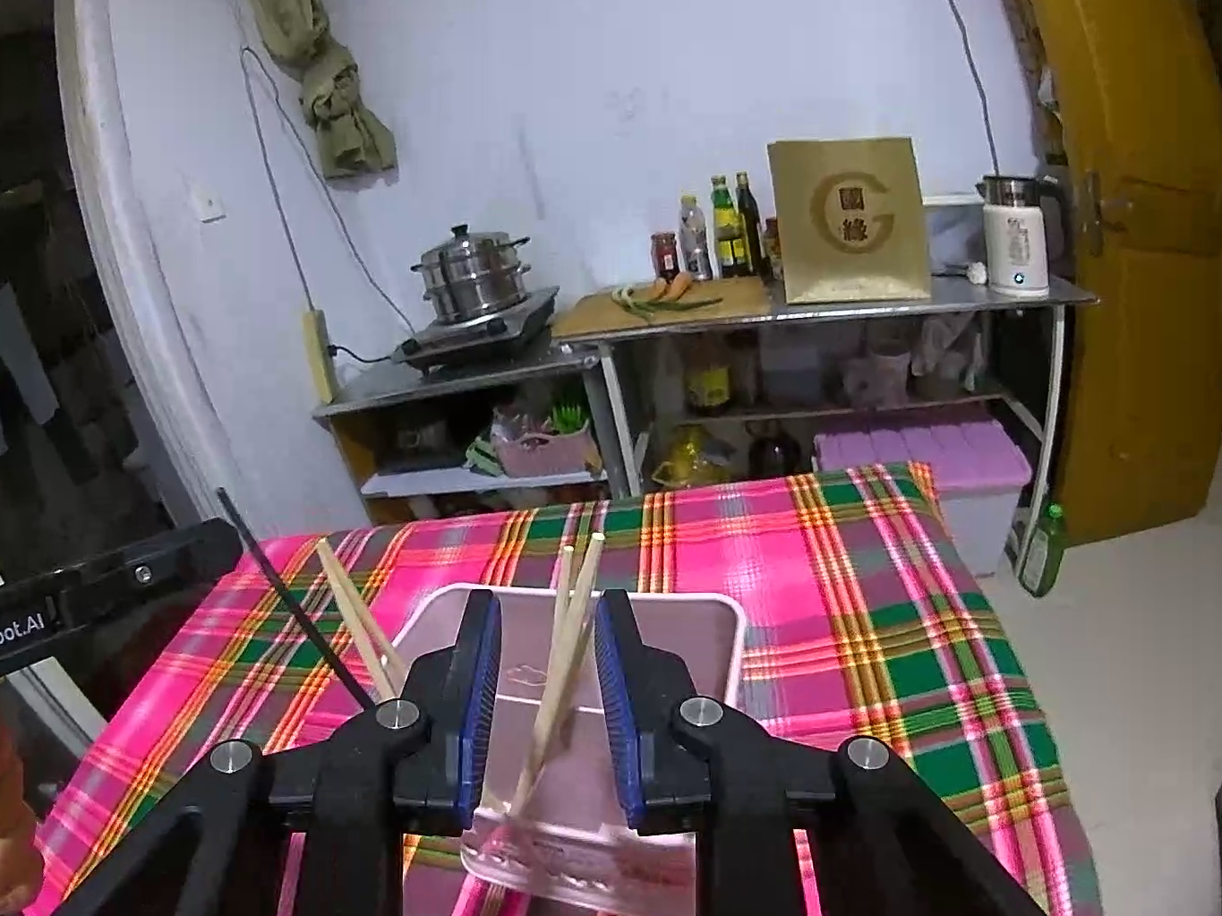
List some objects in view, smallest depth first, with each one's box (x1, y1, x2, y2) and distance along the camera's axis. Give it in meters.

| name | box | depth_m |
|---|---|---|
| wooden chopstick | [316, 538, 401, 700] | 0.210 |
| gold paper bag | [768, 138, 931, 304] | 0.790 |
| purple storage box | [816, 407, 1032, 576] | 0.936 |
| wooden cutting board | [551, 277, 771, 341] | 1.138 |
| pink plastic basket | [493, 427, 600, 477] | 1.227 |
| green glass bottle | [712, 175, 749, 278] | 1.259 |
| clear plastic bottle | [680, 193, 714, 281] | 1.282 |

